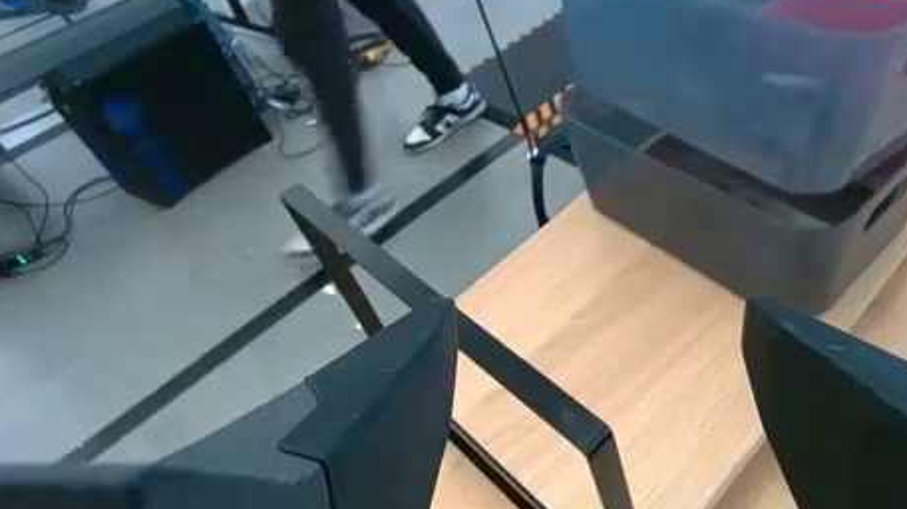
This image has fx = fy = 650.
**Question:** Which side should I shove the pale grey basket at x=748, y=38 from, right or left, so it slides out of the frame across the closer side edge?
[1] right [2] left
**Answer:** 2

**Question:** Hooking the pale grey basket at x=748, y=38 and towing it leftward across the picture would take it which way, away from the centre or toward the centre?
[1] toward the centre [2] away from the centre
**Answer:** 1

